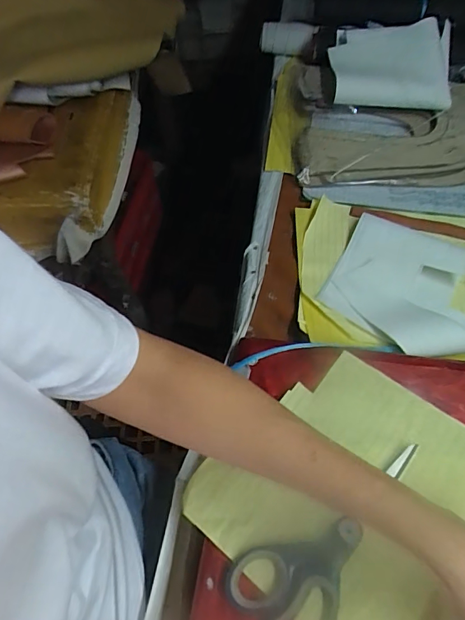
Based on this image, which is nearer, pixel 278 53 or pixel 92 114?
pixel 92 114

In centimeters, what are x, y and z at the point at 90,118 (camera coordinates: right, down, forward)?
(-24.3, -32.7, 75.4)

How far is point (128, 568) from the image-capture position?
387 mm

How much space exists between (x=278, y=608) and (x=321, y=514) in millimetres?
73

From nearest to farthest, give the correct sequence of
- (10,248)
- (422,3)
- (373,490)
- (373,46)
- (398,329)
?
(10,248)
(373,490)
(398,329)
(373,46)
(422,3)

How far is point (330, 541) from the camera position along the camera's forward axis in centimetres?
34.0

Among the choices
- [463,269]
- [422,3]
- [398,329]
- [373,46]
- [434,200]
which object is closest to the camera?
[398,329]

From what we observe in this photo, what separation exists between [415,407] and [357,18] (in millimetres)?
725

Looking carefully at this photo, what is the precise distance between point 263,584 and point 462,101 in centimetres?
75.2

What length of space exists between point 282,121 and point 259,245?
0.261 metres

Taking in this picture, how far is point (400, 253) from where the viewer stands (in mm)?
534

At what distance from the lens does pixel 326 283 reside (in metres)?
0.516

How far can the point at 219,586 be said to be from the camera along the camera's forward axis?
338 millimetres

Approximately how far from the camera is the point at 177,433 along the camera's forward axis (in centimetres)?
30.2

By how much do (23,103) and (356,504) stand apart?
783 mm

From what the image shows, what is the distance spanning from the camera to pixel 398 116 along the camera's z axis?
68.9cm

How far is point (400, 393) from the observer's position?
0.417 m

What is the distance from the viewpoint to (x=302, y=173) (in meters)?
0.613

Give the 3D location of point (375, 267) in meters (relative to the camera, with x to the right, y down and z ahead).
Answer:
(0.170, -0.050, 0.525)

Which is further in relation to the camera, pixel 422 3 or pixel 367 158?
pixel 422 3

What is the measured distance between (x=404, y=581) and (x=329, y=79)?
68.7 centimetres

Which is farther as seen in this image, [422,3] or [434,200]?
[422,3]

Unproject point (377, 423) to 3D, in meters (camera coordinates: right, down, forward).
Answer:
(0.132, 0.103, 0.401)
